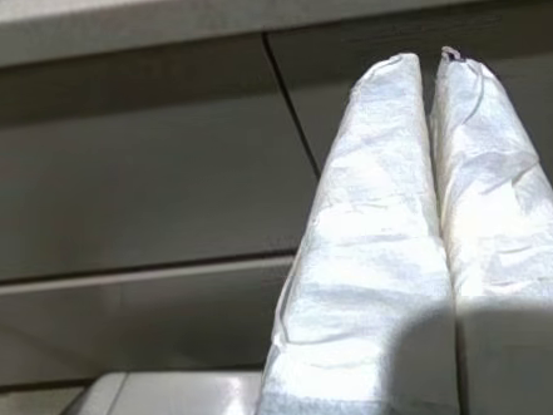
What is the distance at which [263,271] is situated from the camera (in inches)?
29.71

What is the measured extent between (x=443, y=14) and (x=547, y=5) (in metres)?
0.057

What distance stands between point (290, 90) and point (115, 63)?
4.24 inches

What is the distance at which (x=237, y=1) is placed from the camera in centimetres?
42.1

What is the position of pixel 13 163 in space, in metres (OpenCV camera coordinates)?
(-0.187, -0.033, 0.592)

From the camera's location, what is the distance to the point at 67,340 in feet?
3.014

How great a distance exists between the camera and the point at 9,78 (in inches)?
19.80

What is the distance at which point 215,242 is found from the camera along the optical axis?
70.8 cm

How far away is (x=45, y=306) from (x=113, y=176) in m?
0.279

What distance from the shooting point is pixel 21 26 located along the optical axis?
0.448 metres

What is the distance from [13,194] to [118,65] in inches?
7.62

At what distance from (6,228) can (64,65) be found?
0.801ft

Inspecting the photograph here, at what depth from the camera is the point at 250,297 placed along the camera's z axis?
81.1 cm

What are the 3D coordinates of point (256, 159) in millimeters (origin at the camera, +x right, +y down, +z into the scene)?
(-14, -36, 593)

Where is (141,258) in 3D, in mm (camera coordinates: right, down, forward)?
(-120, 44, 741)

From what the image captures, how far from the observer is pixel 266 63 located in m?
0.487

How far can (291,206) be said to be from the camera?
0.654 metres
